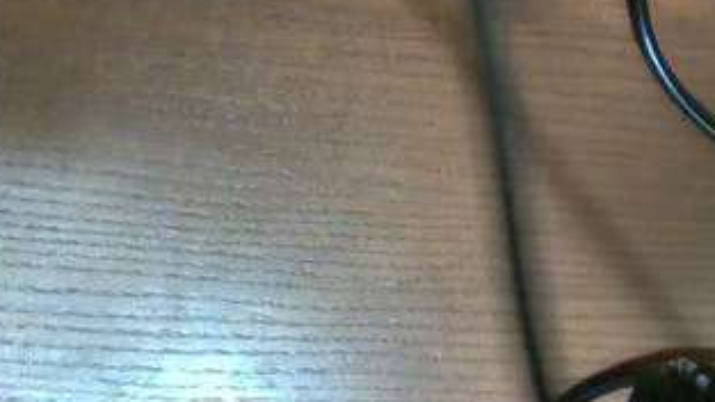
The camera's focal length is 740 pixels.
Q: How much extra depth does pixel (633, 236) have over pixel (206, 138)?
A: 4.0cm, approximately.
